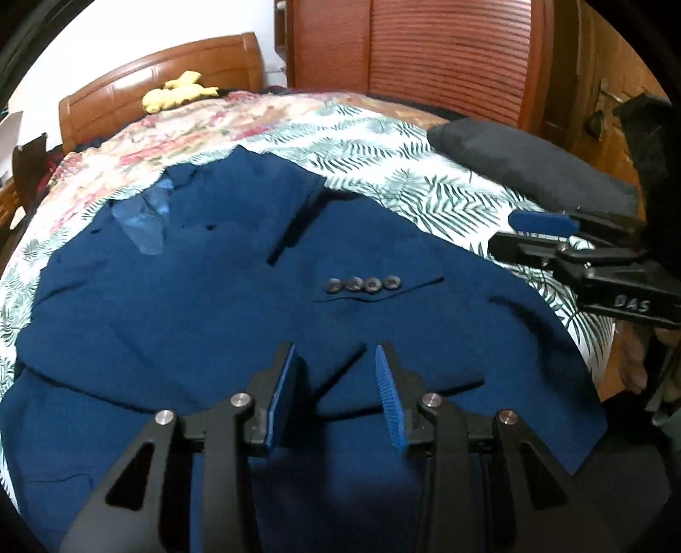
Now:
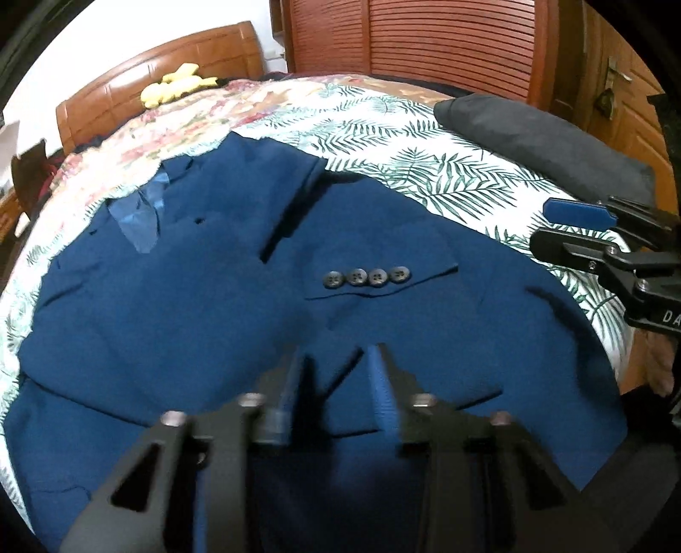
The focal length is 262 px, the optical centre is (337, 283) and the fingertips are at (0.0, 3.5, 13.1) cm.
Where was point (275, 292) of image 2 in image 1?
[282, 296]
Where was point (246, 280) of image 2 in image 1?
[258, 283]
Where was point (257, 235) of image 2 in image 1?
[264, 244]
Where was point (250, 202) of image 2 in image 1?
[257, 214]
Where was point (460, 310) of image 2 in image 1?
[447, 314]
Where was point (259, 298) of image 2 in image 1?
[268, 300]
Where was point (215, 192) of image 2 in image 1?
[223, 202]
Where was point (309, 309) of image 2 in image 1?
[313, 311]
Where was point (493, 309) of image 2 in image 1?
[476, 313]
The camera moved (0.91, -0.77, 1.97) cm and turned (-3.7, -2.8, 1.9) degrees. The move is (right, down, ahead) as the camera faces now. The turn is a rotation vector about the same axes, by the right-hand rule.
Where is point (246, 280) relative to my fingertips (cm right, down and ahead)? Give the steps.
Match in image 1: (258, 283)
Lens distortion: small
Without the rotation = (258, 283) rotated by (3.7, 2.8, -1.9) degrees = (271, 269)
Parallax in x = 271 - 246 = 25 px
Pixels from centre = 271 - 337 = -66 px
Depth = (focal length * move right - pixels from centre * move ahead) / parallax = (262 * 0.91 - (-66) * 1.97) / 25 = (238.42 - (-130.02)) / 25 = 368.44 / 25 = 14.7 cm
Right of the camera ~ -5.3 cm
Down from the camera ~ -0.1 cm
Offset = (right, down, depth) - fingertips = (-5.3, -0.1, 14.7) - (0.0, 3.5, 13.1) = (-5.3, -3.6, 1.6) cm
Between the fingers? no
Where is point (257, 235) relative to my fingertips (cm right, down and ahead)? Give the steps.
Match in image 1: (264, 244)
Lens distortion: too large to triangulate
Estimated depth ~ 18.4 cm
Right of the camera ~ -5.9 cm
Down from the camera ~ -3.5 cm
Offset = (right, down, depth) - fingertips = (-5.9, -3.5, 18.4) - (0.0, 3.5, 13.1) = (-5.9, -7.0, 5.3) cm
Between the fingers? no
